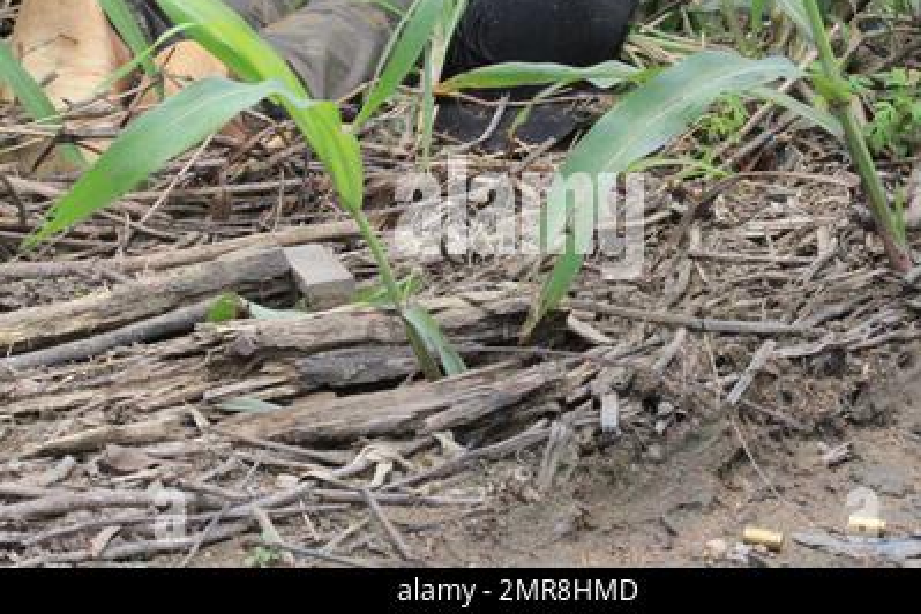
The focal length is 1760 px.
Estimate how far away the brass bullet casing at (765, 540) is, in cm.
172.7
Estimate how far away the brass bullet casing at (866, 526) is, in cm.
175.6
